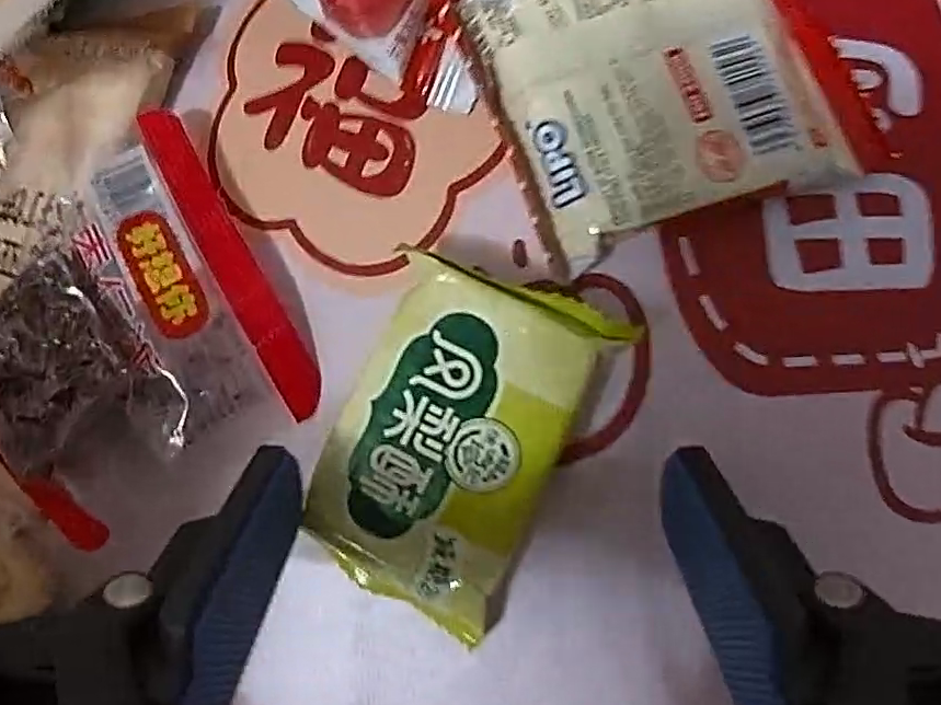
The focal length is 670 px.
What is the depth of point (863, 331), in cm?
12.6
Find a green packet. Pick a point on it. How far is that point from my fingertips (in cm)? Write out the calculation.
Where the fingertips would meet: at (486, 465), depth ≈ 12.9 cm
Green packet: at (445, 443), depth ≈ 11.8 cm
Ahead = object depth - fingertip depth = 11.8 - 12.9 = -1.1 cm
Right of the fingertips ≈ -0.7 cm
Down from the fingertips ≈ -0.7 cm
Total distance = sqrt(ahead^2 + right^2 + down^2) = sqrt((-1.1)^2 + (-0.7)^2 + (-0.7)^2) = 1.5 cm
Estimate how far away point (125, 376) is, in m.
0.13
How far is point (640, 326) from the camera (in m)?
0.13
